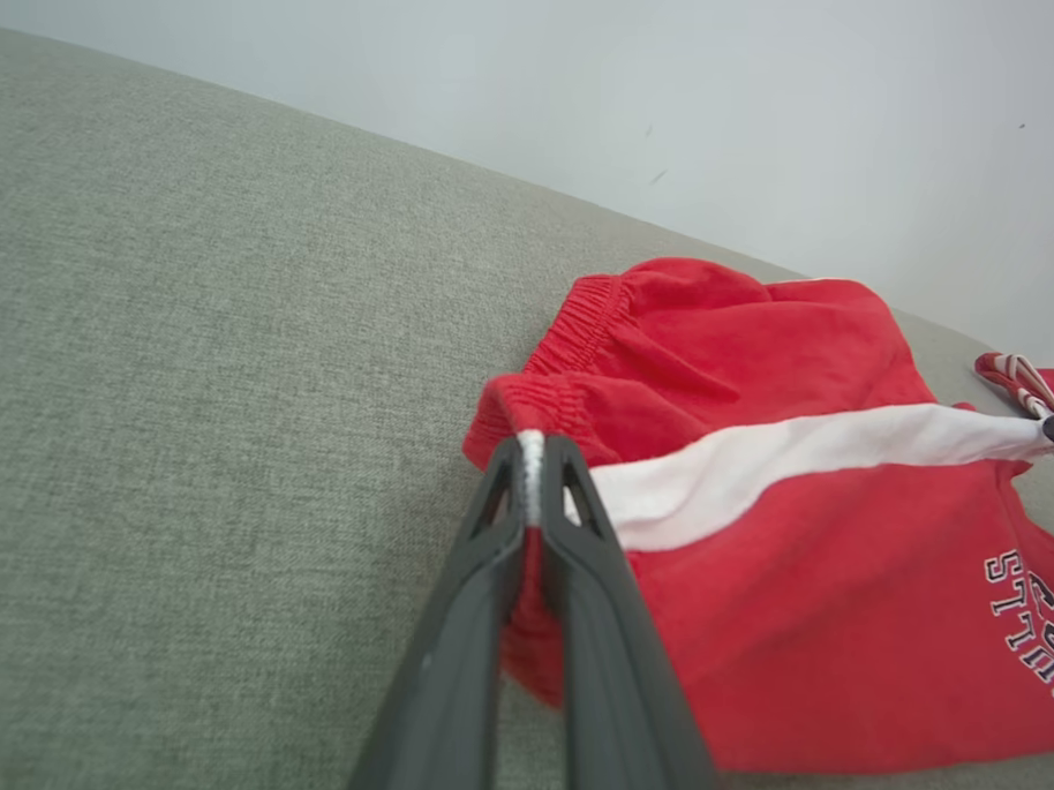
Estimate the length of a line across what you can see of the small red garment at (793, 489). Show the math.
Real span ≈ 20.6 cm
Edges: (619, 276), (1010, 755)
Span in pixels = √((1010 − 619)² + (755 − 276)²) = 618 px
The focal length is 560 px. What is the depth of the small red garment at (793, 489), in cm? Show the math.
Depth = focal length × real span / span in pixels = 560 × 20.6 / 618 = 18.7 cm
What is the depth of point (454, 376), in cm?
19.0
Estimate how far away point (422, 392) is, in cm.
17.9
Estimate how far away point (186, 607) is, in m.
0.116
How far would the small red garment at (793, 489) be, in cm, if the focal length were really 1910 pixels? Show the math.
Depth = focal length × real span / span in pixels = 1910 × 20.6 / 618 = 63.7 cm
